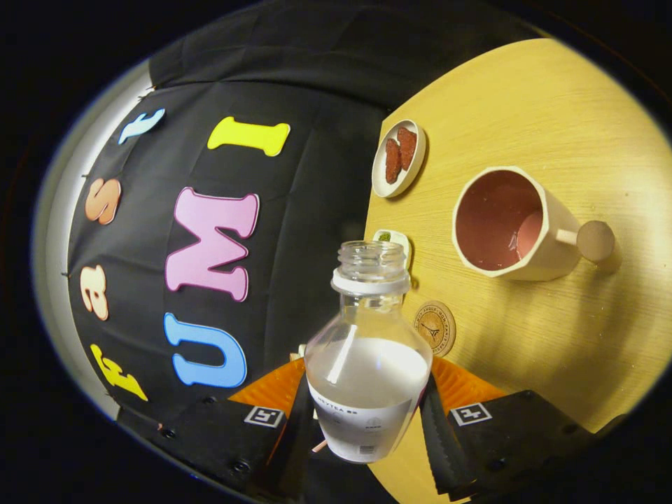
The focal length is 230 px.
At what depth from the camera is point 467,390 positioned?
0.243 ft

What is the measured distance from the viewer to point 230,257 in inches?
25.52

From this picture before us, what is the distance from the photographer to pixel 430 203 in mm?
373

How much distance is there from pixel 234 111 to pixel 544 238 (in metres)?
1.004

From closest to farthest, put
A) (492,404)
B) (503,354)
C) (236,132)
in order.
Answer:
(492,404) → (503,354) → (236,132)

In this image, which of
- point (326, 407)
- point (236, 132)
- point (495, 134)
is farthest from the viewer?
point (236, 132)

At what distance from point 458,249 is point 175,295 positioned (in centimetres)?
78.9

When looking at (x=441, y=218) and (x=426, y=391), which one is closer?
(x=426, y=391)

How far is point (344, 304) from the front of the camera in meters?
0.098

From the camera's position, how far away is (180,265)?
0.615 metres

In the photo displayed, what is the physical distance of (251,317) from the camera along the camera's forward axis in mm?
648

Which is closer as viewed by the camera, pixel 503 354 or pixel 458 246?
pixel 458 246

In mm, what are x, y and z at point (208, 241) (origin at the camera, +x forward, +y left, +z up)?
(638, 398, 42)

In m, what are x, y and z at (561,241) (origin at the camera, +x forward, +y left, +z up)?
(0.089, -0.136, 0.010)

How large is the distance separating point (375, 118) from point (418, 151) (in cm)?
55.3

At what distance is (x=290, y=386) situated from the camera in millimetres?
94

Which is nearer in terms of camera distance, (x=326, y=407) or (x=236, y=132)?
(x=326, y=407)

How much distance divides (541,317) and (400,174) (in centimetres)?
45.2

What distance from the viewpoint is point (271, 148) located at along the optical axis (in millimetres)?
690

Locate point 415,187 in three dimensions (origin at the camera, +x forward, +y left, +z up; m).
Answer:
(0.433, -0.159, 0.155)

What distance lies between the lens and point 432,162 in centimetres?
38.0

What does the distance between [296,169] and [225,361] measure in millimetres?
756

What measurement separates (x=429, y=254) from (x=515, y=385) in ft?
0.875
